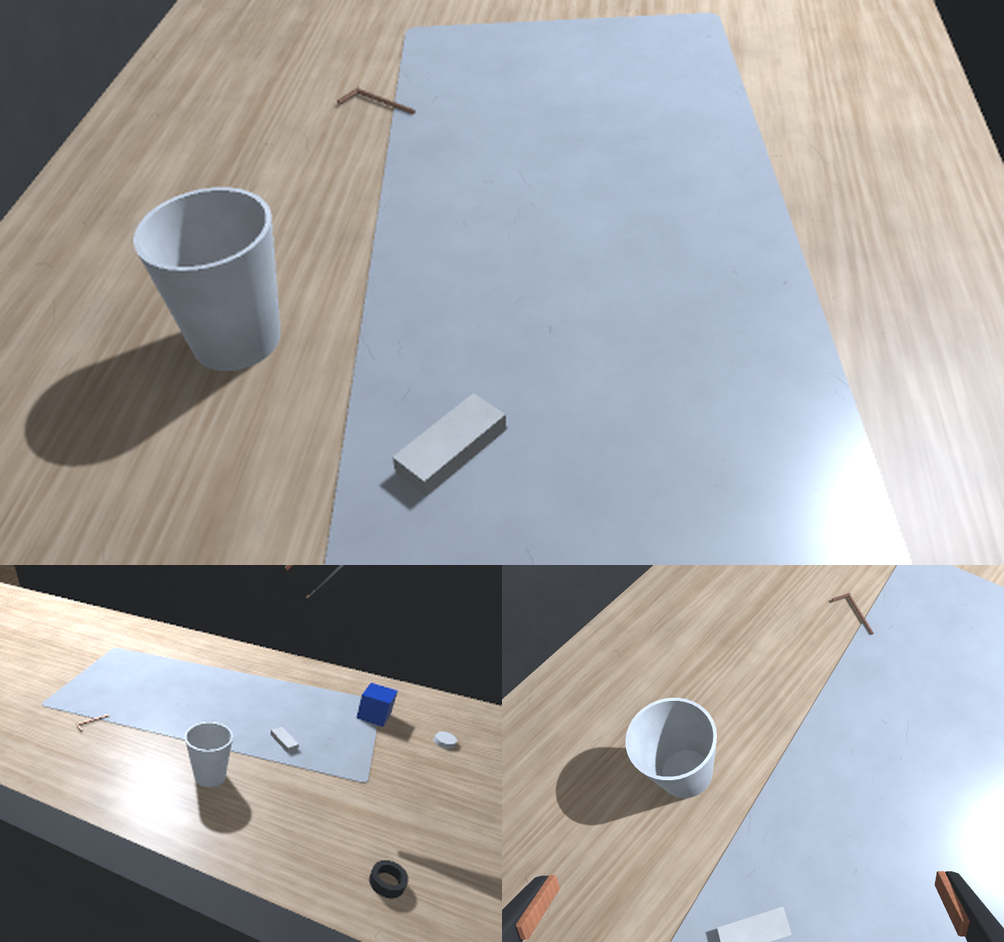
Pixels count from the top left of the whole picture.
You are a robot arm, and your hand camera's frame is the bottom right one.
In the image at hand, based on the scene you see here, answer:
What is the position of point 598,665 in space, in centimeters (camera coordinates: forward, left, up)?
(51.0, 17.4, 9.9)

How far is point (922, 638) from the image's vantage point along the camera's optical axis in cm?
52.0

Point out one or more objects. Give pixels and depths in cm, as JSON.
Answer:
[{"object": "cup", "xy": [674, 745], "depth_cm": 45.3}, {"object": "block", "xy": [757, 928], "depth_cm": 38.9}, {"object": "hex key", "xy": [856, 609], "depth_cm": 53.3}]

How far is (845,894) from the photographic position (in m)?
0.411

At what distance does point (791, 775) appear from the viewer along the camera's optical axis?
1.495 feet

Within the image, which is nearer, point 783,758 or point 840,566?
point 783,758

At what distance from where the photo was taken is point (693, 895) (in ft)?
1.356

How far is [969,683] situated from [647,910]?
0.414 metres

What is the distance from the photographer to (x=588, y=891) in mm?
416

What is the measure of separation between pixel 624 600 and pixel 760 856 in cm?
34.5

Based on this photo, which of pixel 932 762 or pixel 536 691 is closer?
pixel 932 762

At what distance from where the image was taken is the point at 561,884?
419mm

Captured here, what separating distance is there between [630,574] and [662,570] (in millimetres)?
238

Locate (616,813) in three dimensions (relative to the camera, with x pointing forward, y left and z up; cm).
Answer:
(44.4, 13.4, -5.8)

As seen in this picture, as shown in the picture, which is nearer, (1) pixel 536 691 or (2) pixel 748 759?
(2) pixel 748 759

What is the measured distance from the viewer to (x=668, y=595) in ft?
1.796

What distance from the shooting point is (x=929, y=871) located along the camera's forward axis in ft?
1.371

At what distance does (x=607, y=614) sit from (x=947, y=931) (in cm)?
49.5
